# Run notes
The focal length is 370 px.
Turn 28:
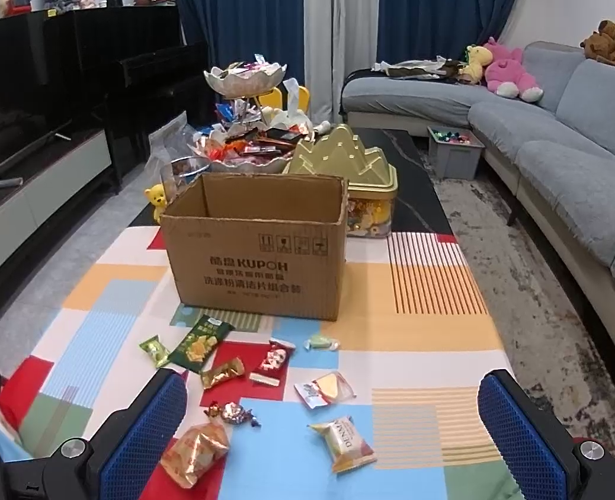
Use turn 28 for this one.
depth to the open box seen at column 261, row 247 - 0.43 m
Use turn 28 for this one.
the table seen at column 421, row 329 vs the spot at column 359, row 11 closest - the table seen at column 421, row 329
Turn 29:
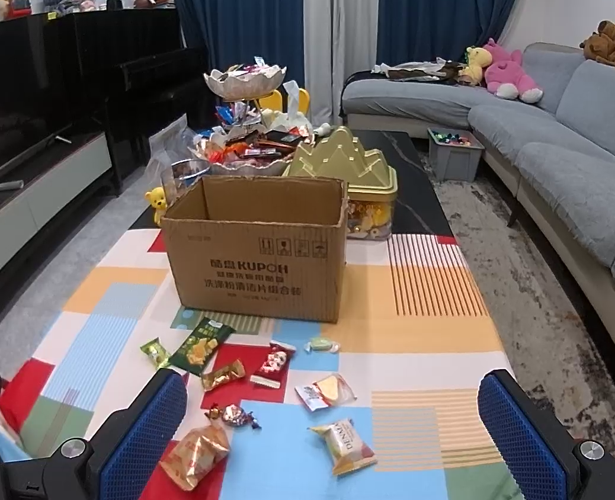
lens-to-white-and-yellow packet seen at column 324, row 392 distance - 0.39 m
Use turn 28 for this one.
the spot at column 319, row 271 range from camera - 0.44 m
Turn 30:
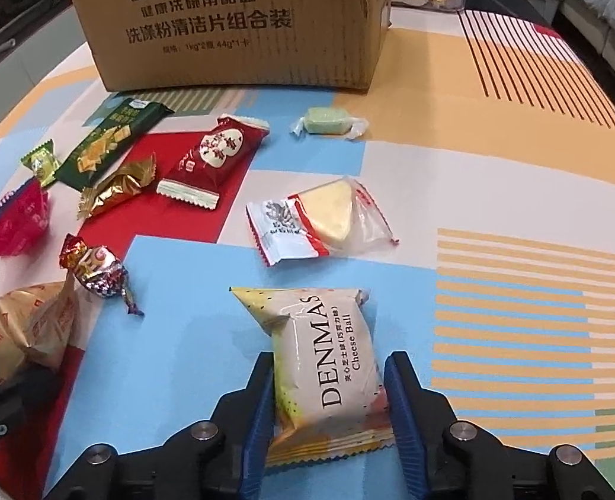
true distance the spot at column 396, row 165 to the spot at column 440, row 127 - 0.05 m
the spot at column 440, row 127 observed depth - 0.20 m
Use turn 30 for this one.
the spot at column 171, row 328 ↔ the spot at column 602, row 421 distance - 0.19 m
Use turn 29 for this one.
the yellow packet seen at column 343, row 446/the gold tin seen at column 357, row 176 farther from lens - the gold tin
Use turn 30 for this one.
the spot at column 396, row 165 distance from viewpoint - 0.19 m
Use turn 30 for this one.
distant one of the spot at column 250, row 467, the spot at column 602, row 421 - the spot at column 602, row 421
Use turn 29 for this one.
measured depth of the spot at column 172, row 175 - 0.66 m
